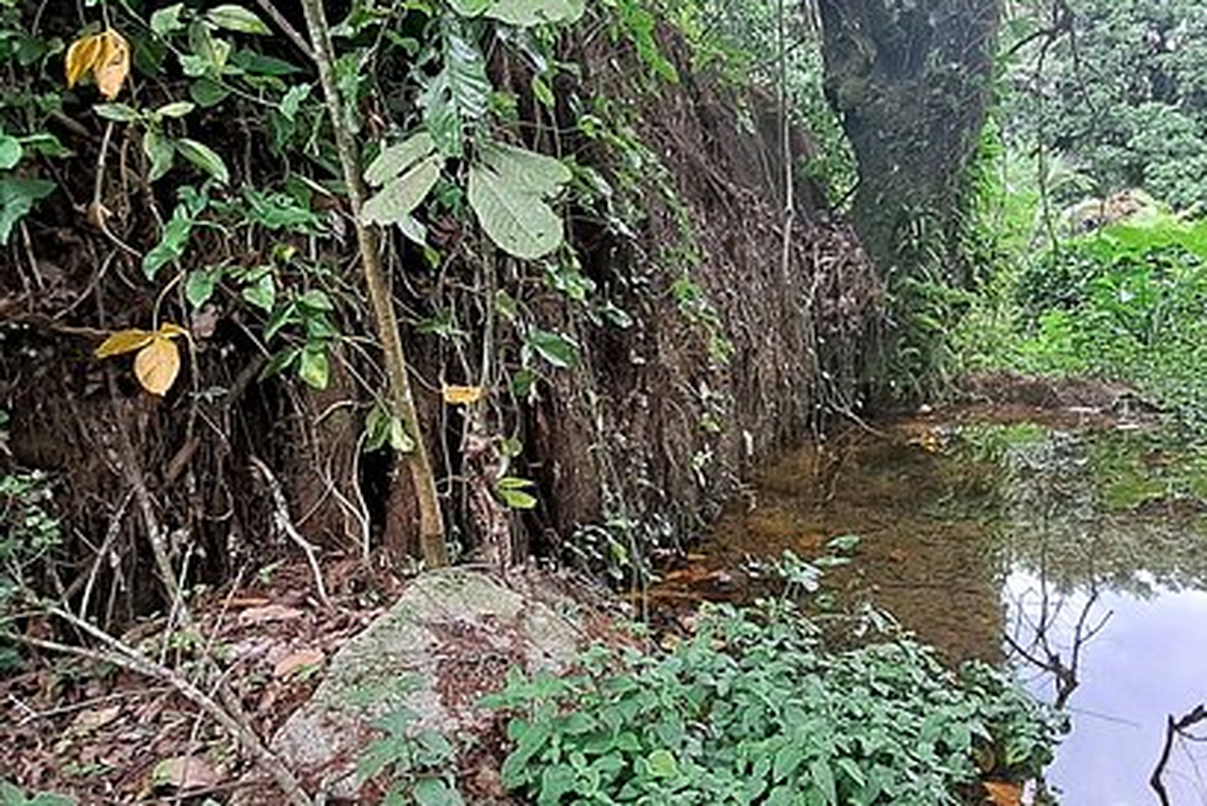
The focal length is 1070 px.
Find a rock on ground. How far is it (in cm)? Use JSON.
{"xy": [435, 695], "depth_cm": 167.7}
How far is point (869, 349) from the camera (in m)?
4.11
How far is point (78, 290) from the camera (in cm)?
180.3
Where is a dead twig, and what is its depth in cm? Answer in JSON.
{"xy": [225, 724], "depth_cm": 157.3}
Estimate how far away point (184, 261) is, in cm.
186.4
